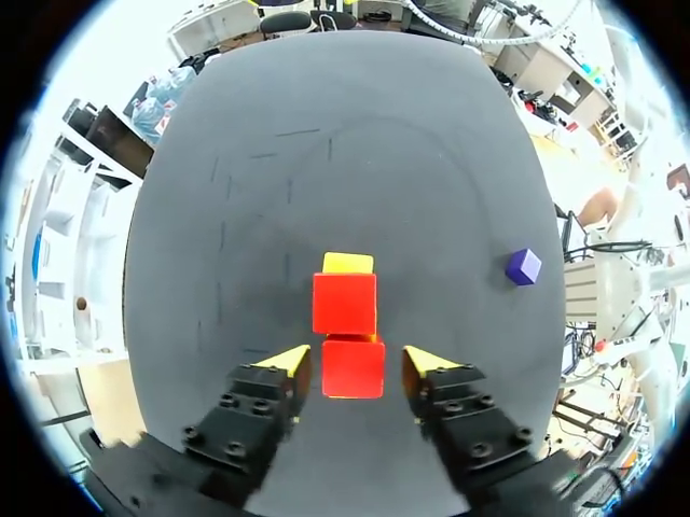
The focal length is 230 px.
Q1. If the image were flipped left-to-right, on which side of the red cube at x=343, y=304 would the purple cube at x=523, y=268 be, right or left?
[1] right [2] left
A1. 2

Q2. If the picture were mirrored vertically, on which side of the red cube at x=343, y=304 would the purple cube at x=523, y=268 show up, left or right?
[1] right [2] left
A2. 1

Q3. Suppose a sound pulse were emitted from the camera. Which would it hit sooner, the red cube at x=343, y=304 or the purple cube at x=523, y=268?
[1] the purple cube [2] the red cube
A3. 2

